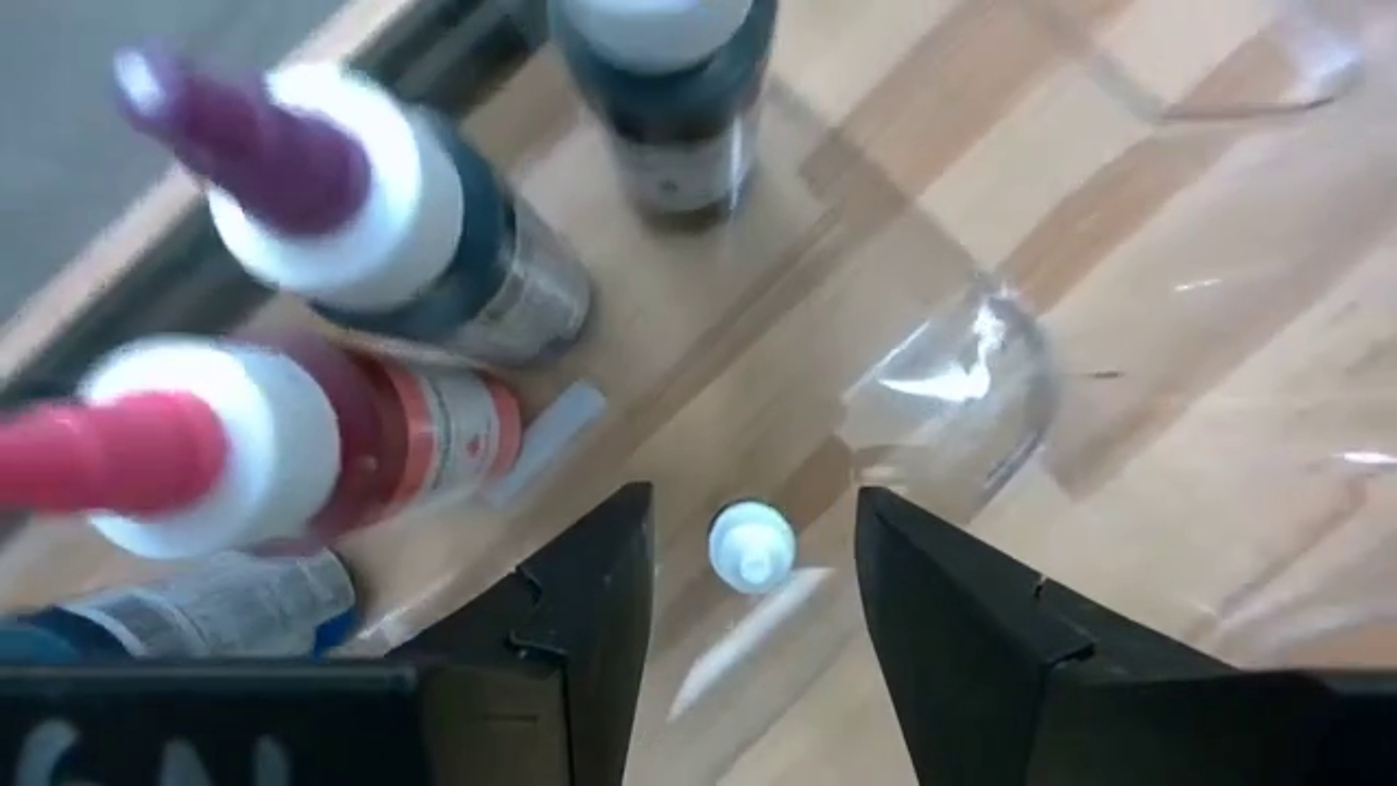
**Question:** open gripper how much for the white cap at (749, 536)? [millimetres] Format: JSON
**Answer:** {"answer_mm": 18}

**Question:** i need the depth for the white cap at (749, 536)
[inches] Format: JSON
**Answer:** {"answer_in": 5.7}

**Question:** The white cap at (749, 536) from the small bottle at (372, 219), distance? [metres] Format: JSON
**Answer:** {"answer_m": 0.092}

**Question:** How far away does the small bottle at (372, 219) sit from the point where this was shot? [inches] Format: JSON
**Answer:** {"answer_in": 3.4}

